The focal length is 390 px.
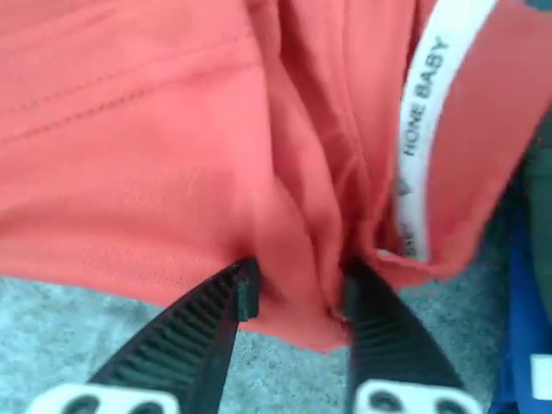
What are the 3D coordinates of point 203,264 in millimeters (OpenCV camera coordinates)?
(-27, 19, 129)

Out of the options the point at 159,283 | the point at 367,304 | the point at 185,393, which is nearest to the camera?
the point at 185,393

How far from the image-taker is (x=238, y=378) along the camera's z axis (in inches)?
5.53

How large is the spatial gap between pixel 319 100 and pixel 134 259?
7.7 centimetres

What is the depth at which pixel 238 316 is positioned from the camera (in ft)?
0.382

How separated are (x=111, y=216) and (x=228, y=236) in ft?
0.121

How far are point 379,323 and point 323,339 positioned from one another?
0.127ft

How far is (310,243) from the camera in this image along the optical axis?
12.6 centimetres

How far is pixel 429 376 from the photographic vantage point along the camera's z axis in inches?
3.21

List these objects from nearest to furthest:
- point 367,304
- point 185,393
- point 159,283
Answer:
point 185,393
point 367,304
point 159,283

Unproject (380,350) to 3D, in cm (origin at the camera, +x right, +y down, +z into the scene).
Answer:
(2.2, 3.2, 8.8)

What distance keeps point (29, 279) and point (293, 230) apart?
0.085 meters

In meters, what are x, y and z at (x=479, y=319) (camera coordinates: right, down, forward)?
(0.069, 0.040, 0.138)

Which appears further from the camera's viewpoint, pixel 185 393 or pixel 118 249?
pixel 118 249

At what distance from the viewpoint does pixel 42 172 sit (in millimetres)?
119

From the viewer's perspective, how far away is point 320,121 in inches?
4.82

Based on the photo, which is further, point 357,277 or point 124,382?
point 357,277

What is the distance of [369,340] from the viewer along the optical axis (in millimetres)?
92

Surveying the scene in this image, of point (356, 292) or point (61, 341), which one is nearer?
point (356, 292)

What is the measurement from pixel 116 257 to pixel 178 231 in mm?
20

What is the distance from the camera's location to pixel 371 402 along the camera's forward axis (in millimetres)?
74

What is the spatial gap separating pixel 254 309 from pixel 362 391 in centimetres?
5.3

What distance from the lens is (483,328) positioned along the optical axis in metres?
0.139
